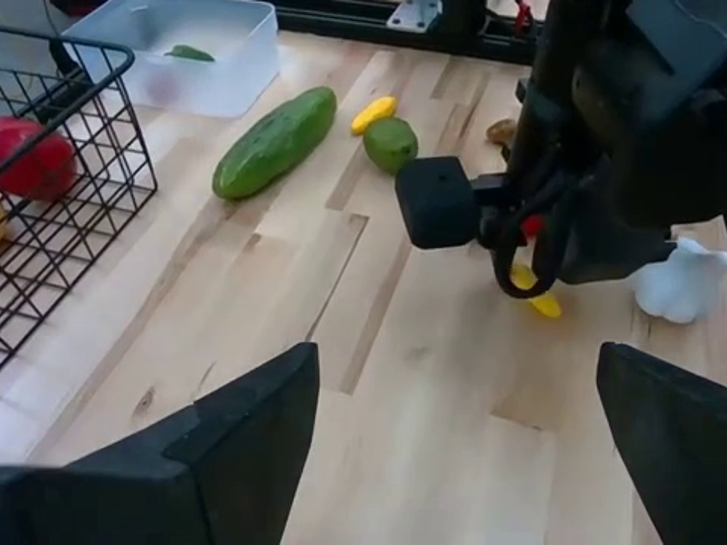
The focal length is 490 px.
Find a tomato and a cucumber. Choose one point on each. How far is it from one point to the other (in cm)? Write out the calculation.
Tomato: pixel (40, 174), depth ~ 39.7 cm
Cucumber: pixel (282, 138), depth ~ 43.4 cm
Gap in the image plane ~ 19.3 cm
Depth gap = 43.4 - 39.7 = 3.7 cm
Total distance = sqrt(gap in the image plane**2 + depth gap**2) = sqrt(19.3**2 + 3.7**2) = 19.7 cm
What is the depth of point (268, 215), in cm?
42.0
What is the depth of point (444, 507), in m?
0.28
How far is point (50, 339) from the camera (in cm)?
34.6
